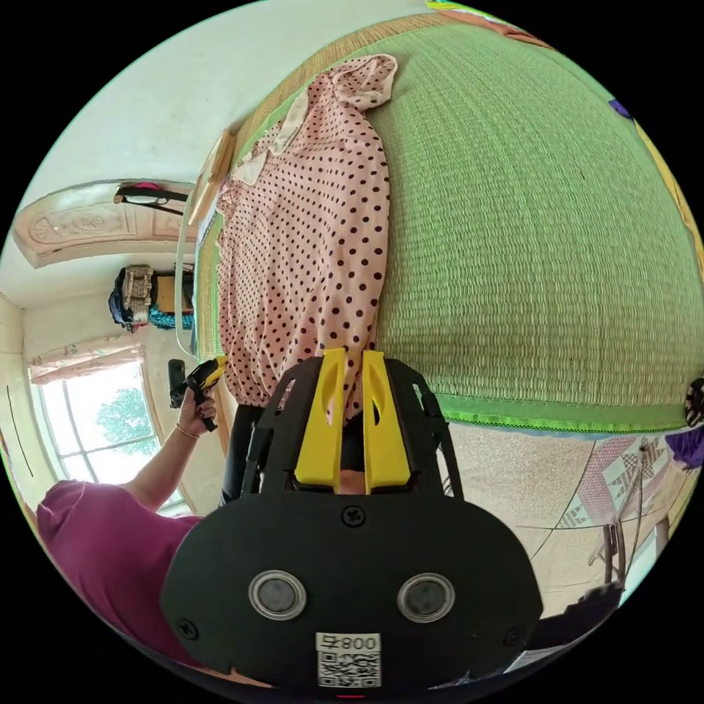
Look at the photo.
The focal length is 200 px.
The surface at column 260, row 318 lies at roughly 13.7 in from the camera.
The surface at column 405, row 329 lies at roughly 6.9 in from the camera.
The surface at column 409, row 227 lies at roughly 6.4 in from the camera.
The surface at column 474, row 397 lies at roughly 5.6 in from the camera.
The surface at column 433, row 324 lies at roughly 6.3 in from the camera.
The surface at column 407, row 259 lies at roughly 6.6 in from the camera.
